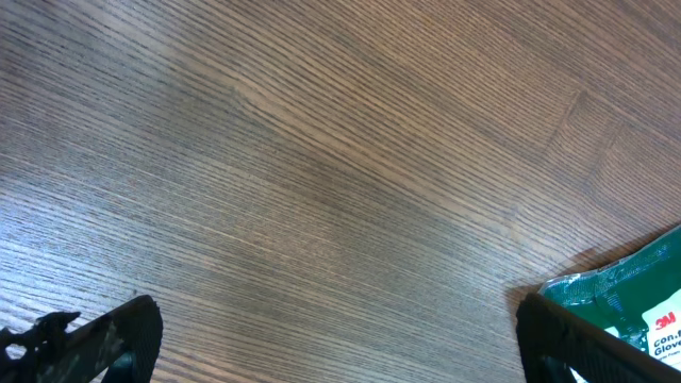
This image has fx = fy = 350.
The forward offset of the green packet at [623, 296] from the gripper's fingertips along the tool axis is 9.5 centimeters.
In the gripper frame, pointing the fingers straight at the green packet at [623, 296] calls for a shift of 17.8 centimeters right and 8.2 centimeters down.
